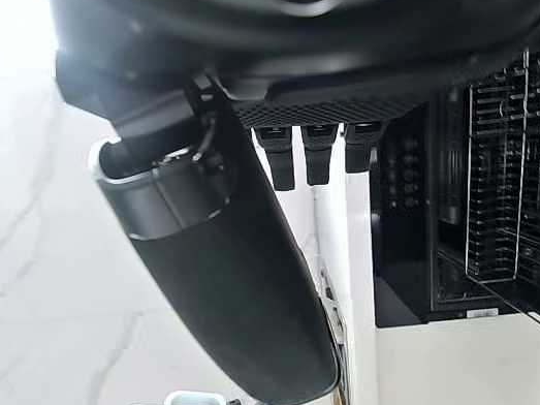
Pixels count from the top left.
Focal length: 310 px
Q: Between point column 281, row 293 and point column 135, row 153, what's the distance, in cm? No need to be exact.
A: 4 centimeters
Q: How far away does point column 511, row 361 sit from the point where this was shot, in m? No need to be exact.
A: 0.57 meters
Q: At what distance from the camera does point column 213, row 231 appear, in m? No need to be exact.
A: 0.07 meters
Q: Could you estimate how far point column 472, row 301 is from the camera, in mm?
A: 551 millimeters
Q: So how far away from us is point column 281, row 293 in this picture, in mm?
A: 75 millimeters
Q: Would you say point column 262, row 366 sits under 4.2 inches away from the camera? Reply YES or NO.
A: YES
